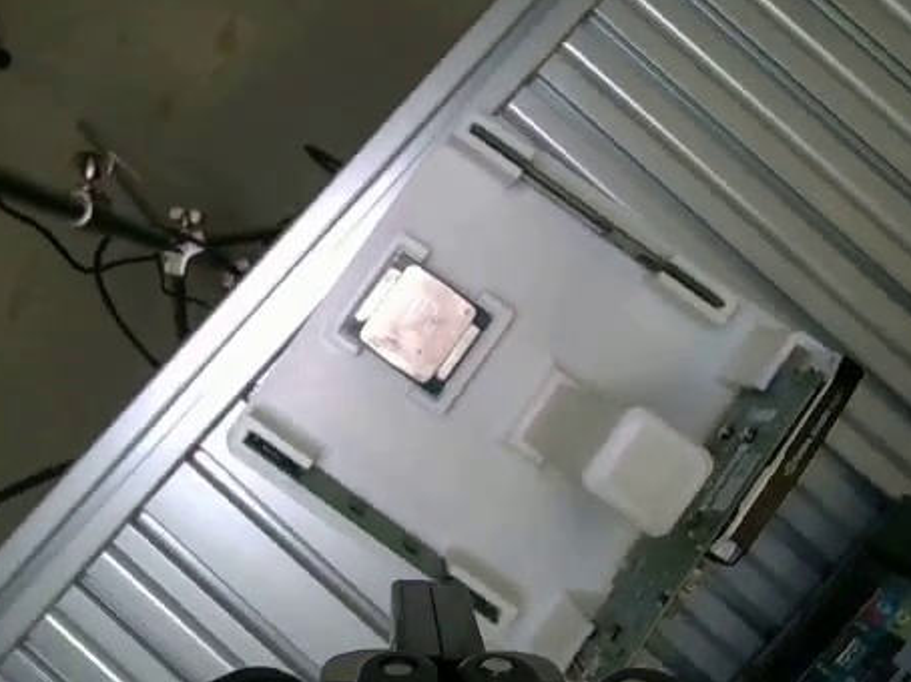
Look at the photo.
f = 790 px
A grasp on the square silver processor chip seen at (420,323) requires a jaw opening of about 48 millimeters.
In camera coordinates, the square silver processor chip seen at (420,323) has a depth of 350 millimeters.
